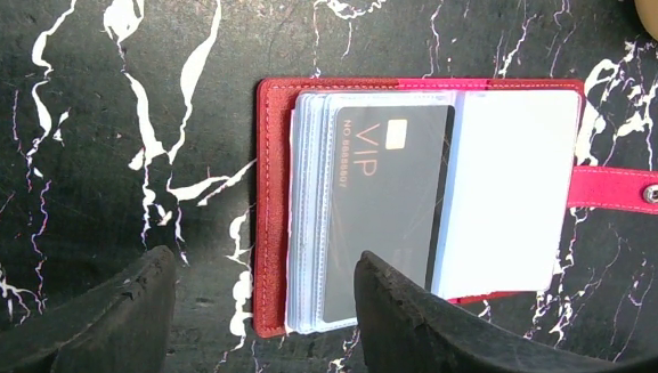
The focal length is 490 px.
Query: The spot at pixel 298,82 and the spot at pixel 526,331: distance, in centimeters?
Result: 19.2 cm.
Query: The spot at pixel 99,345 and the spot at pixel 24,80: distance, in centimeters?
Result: 10.2 cm.
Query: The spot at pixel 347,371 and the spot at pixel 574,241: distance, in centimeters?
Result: 14.0 cm.
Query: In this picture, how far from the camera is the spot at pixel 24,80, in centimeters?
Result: 14.2 cm.
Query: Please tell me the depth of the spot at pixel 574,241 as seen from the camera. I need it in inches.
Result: 10.8 in.
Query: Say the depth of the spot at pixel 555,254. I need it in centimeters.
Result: 25.1 cm.
